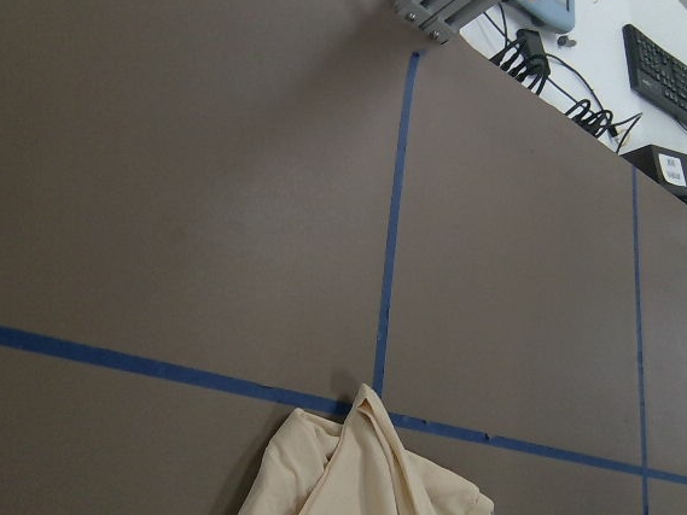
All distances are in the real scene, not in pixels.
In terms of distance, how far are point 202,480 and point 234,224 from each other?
0.545 feet

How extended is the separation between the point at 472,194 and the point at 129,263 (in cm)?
33.9

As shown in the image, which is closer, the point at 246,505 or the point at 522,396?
the point at 246,505

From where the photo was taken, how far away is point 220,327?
14.35 inches

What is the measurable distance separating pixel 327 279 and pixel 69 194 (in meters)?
0.185

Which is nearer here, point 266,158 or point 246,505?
point 246,505

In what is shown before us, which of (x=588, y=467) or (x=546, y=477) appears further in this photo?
(x=588, y=467)

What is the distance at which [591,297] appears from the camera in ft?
2.090

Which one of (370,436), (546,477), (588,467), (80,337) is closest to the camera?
(80,337)

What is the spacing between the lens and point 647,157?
91.0 centimetres

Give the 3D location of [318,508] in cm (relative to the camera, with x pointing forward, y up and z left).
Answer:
(36.1, -16.2, 1.6)

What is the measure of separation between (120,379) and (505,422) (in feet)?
1.120

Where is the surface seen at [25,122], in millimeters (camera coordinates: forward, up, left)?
(326, 78, 184)

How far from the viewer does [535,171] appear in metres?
0.625

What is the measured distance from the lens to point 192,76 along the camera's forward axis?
39.7 centimetres

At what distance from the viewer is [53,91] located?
0.339 metres

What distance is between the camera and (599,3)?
1071 millimetres

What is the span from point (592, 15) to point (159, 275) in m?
1.005

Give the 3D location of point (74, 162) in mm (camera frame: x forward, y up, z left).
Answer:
(336, 57, 161)

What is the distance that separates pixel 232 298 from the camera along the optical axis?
1.227 ft

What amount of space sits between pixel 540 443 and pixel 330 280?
0.900 ft

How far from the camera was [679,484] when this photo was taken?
26.18 inches

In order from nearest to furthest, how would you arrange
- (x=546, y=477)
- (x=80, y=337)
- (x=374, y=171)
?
1. (x=80, y=337)
2. (x=374, y=171)
3. (x=546, y=477)
